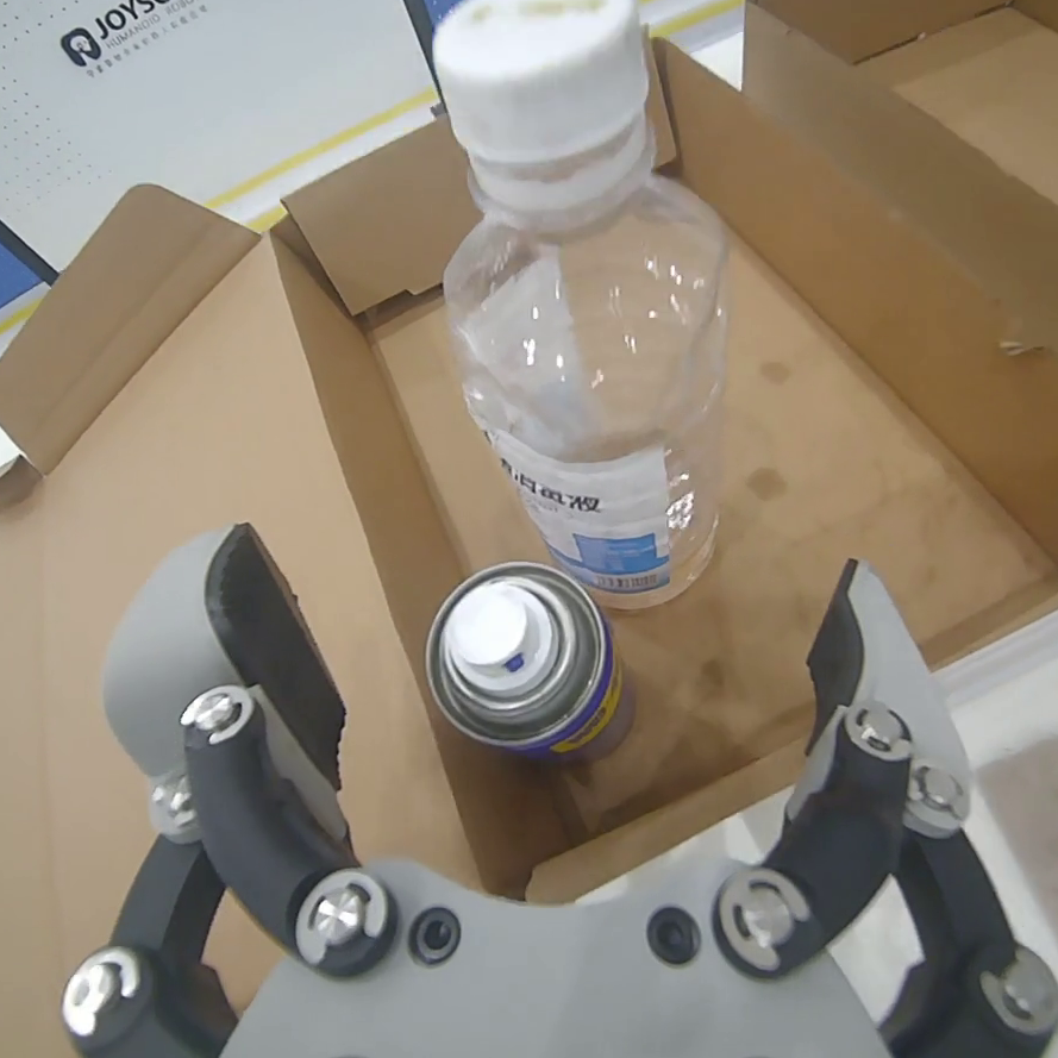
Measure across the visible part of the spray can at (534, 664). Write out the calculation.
True span ≈ 4.3 cm
Endpoints: (430, 685), (615, 649)
Apparent span = sqrt((615 - 430)^2 + (685 - 649)^2) = 188 px
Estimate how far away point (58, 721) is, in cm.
24.8
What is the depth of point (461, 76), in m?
0.074
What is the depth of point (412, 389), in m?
0.296
